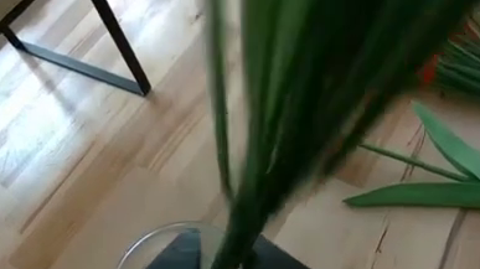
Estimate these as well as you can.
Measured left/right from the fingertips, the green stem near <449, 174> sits one hundred fifty-two millimetres right.
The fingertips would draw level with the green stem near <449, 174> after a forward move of one hundred thirty-nine millimetres.
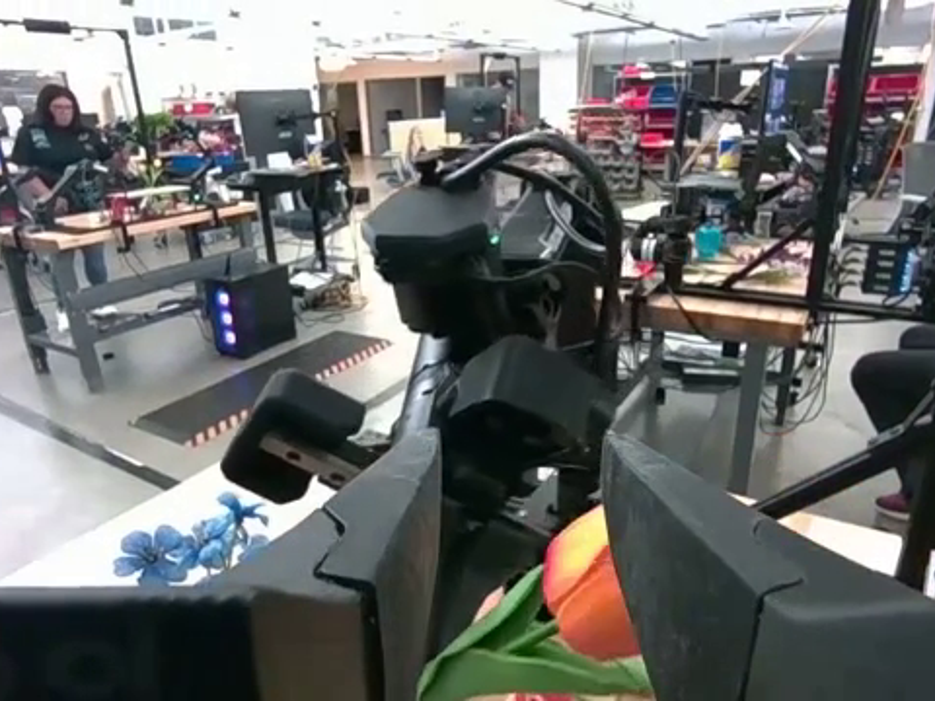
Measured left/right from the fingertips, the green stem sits twenty millimetres right.
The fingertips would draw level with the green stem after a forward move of one hundred forty-one millimetres.
